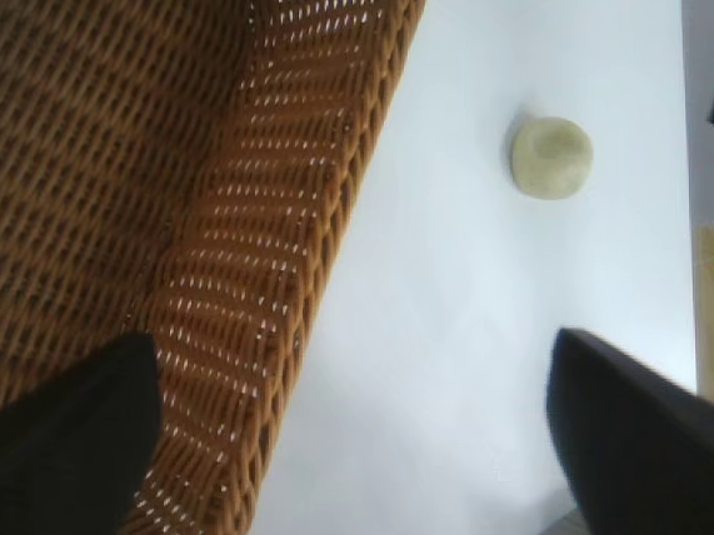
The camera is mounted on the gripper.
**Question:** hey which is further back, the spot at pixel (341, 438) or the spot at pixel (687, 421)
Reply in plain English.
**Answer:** The spot at pixel (341, 438), I'd say.

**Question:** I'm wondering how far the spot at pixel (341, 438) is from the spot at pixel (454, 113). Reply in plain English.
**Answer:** 8.5 inches

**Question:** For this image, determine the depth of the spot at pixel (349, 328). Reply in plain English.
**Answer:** Somewhere near 14.8 inches.

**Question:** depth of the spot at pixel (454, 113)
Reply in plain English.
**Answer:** Close to 16.5 inches.

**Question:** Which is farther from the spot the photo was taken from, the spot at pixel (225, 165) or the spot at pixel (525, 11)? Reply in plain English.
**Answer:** the spot at pixel (525, 11)

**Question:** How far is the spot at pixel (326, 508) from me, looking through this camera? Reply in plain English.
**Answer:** Approximately 14.7 inches.

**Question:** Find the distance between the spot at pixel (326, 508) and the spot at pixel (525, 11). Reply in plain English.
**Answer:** I'd say 14.1 inches.

